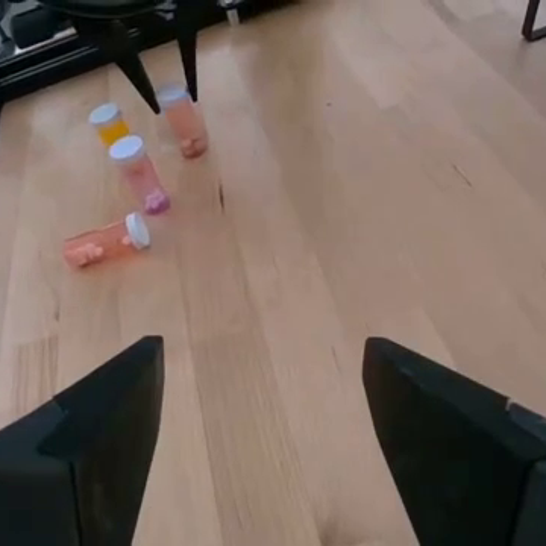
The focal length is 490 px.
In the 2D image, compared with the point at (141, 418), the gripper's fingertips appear higher.
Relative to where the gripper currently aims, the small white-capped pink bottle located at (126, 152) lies 8.1 centimetres to the left and 1.2 centimetres up.
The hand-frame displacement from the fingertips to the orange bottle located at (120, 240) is 9.0 centimetres to the left, 5.4 centimetres down and 26.5 centimetres forward.
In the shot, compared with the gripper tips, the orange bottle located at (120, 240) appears higher.
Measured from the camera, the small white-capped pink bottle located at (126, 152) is 35.4 centimetres away.
